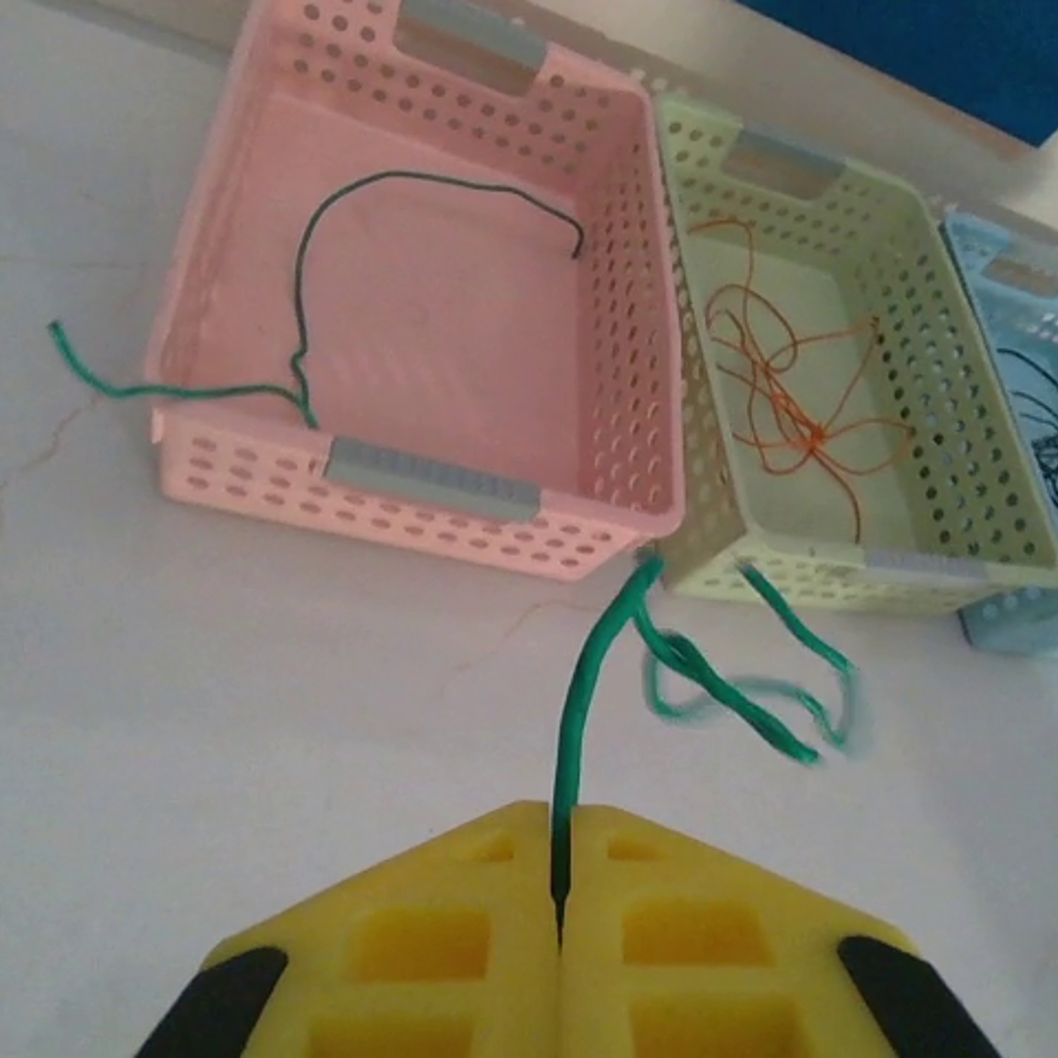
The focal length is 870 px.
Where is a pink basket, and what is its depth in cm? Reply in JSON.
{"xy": [497, 375], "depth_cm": 45.1}
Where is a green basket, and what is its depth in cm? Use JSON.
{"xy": [948, 530], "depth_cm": 51.2}
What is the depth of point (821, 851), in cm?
40.8
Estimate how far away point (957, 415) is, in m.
0.520
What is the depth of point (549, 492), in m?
0.328
